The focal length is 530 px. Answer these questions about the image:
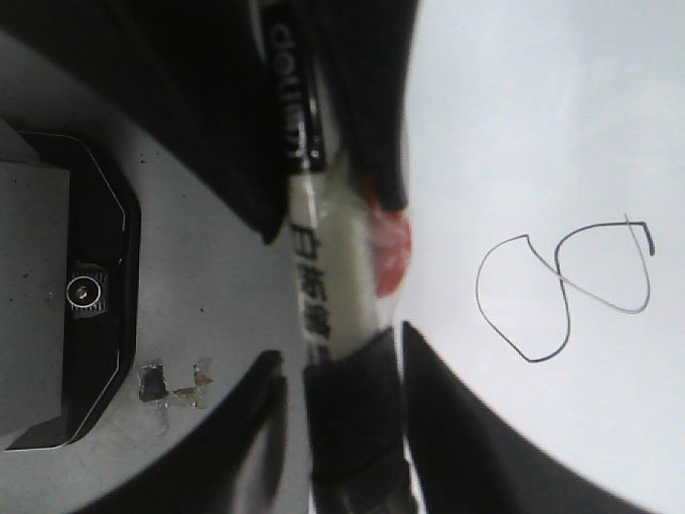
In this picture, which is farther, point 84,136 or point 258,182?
point 84,136

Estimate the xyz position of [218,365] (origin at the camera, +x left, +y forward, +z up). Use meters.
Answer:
(0.255, 1.120, -0.256)

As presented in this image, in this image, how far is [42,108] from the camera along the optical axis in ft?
3.312

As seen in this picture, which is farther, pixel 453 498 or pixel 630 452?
pixel 630 452

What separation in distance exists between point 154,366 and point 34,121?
0.526m

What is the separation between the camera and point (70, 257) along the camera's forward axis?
0.874 meters

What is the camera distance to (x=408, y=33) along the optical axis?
64 mm

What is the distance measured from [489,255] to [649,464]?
141 millimetres

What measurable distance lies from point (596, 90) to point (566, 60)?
2.7 cm

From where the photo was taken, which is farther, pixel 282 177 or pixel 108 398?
pixel 108 398

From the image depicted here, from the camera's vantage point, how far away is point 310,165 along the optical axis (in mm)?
89

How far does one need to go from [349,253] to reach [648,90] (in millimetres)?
266

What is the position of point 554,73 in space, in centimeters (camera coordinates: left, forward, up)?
(-12.9, 31.8, 10.2)

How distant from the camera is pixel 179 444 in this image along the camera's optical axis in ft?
0.261

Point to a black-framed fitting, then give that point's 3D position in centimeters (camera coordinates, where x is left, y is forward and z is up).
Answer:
(75,290), at (42.7, 86.1, -7.5)

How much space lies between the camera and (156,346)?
1081mm

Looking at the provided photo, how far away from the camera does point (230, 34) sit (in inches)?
3.15

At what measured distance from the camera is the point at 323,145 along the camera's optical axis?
0.288 feet
